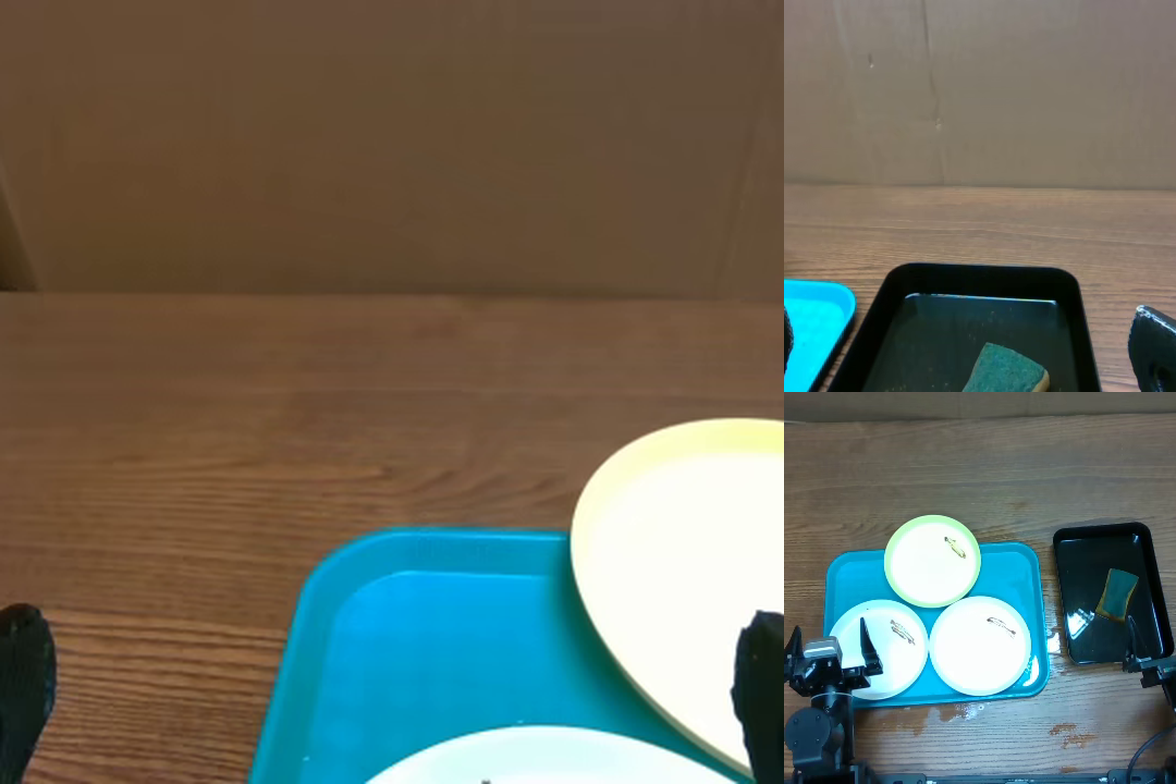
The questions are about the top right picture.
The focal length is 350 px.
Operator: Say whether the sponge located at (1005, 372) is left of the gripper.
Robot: No
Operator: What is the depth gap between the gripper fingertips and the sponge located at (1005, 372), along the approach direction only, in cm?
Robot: Around 10.8 cm
